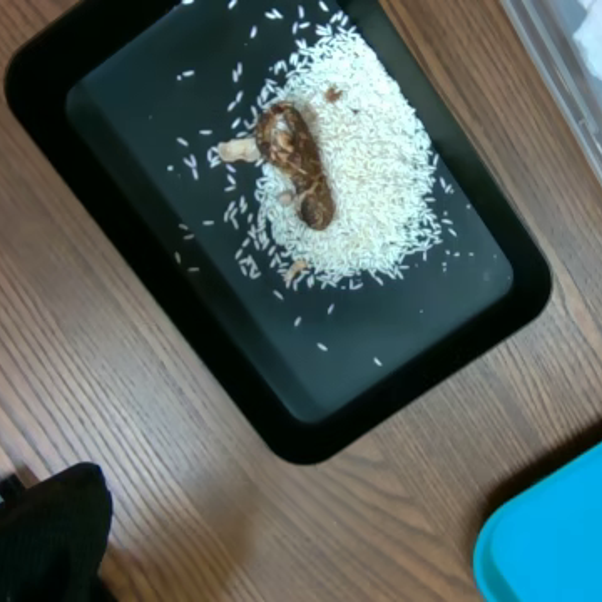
Operator: Is the black tray at (104, 106) leftward or rightward of the gripper?
a. right
b. left
Robot: b.
Operator: Would you say the end effector should go up or down, in its camera view, to point directly at the black tray at (104, 106)?
a. down
b. up
Robot: b.
Operator: how far ahead of the gripper tips is the black tray at (104, 106) along its axis
a. 56.6 cm
b. 123.3 cm
c. 26.0 cm
Robot: c.
